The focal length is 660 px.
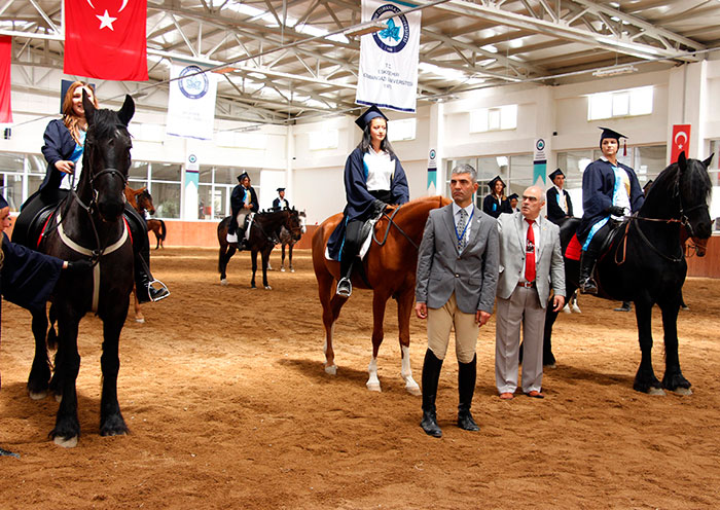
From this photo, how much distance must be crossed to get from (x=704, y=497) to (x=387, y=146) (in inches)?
156

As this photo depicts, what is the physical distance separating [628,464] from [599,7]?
53.1ft

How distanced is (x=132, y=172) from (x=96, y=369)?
2781cm

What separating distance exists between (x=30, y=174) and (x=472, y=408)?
30.4 m

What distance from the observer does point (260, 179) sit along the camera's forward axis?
36406 millimetres

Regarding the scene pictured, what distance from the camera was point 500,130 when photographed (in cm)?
2539

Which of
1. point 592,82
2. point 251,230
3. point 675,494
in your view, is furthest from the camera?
point 592,82

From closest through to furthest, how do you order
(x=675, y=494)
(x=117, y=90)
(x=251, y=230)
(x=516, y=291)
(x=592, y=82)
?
(x=675, y=494)
(x=516, y=291)
(x=251, y=230)
(x=592, y=82)
(x=117, y=90)

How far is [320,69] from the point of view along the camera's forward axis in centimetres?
2747

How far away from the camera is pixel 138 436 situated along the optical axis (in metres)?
4.46

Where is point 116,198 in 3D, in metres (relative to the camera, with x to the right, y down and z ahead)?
(-1.48, -0.34, 4.00)

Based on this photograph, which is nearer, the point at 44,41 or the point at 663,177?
the point at 663,177

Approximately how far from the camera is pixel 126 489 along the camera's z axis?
3535mm

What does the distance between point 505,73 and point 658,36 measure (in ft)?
19.1

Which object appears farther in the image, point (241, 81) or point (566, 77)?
point (241, 81)

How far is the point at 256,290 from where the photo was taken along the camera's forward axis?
14.0 meters

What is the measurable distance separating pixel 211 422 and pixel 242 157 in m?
31.3

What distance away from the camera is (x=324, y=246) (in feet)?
22.4

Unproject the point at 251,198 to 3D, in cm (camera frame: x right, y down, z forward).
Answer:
(-271, -140, 1645)

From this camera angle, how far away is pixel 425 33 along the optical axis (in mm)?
20672

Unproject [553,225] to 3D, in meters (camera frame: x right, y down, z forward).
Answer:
(1.70, -0.26, 5.78)

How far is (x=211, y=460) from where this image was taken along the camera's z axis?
13.3 feet

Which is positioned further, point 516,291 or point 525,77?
point 525,77
